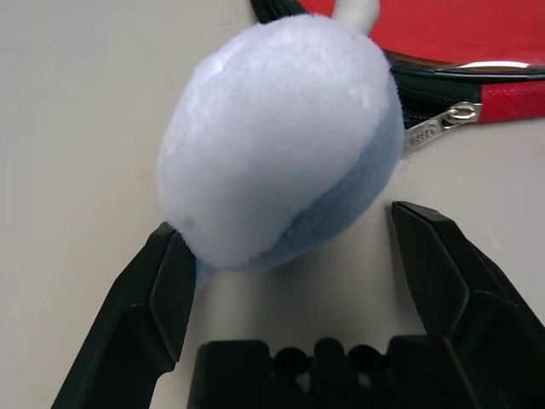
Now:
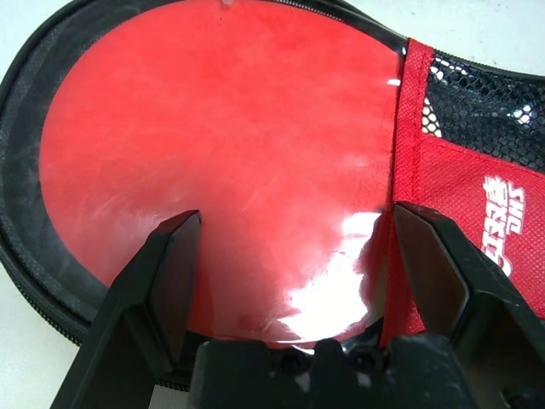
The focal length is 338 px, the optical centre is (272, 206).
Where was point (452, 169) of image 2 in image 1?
out of view
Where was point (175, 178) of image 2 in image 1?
out of view
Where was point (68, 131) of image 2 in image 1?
out of view
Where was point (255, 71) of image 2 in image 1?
out of view
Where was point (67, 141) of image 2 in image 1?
out of view
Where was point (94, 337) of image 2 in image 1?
on the gripper
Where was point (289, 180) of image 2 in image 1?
out of view
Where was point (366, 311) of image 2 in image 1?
out of view
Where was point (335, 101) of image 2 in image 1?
out of view
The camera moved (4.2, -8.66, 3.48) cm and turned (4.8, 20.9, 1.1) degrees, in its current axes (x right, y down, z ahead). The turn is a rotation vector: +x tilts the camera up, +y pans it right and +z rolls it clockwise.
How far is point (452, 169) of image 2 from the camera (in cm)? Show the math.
In image 1: out of view, so can't triangulate
Depth: about 13.8 cm
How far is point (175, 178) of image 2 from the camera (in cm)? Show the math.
In image 1: out of view, so can't triangulate
Depth: about 13.4 cm
